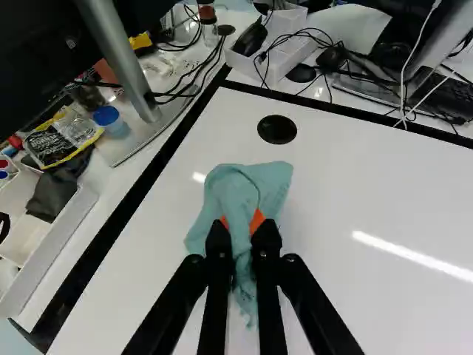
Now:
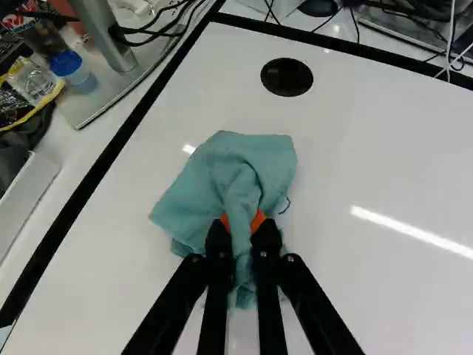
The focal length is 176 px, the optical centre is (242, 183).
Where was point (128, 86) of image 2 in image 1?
[155, 133]
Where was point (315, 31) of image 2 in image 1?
[298, 94]
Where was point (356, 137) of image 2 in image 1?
[330, 175]
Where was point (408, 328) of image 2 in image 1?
[375, 327]
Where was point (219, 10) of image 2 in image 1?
[226, 78]
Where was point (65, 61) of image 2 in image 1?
[105, 113]
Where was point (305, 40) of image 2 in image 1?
[291, 101]
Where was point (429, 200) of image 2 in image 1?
[389, 224]
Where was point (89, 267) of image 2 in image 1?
[124, 277]
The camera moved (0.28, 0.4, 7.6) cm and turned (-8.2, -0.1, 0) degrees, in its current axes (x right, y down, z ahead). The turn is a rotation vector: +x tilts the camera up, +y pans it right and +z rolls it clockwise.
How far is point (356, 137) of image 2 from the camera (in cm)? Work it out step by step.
In image 1: (330, 175)
Lens distortion: small
Without the rotation = (330, 175) rotated by (8.2, 0.1, 0) degrees = (332, 149)
Shift in x = 332 - 356 = -24 px
Pixels from centre = 332 - 242 = 90 px
Depth = (focal length * move right - pixels from centre * move ahead) / shift = (176 * 0.28 - 90 * 7.6) / (-24) = (49.28 - 684) / (-24) = -634.72 / (-24) = 26.4 cm
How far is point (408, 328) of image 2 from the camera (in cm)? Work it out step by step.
In image 1: (375, 327)
Lens distortion: too large to triangulate
Depth ~ 17.7 cm
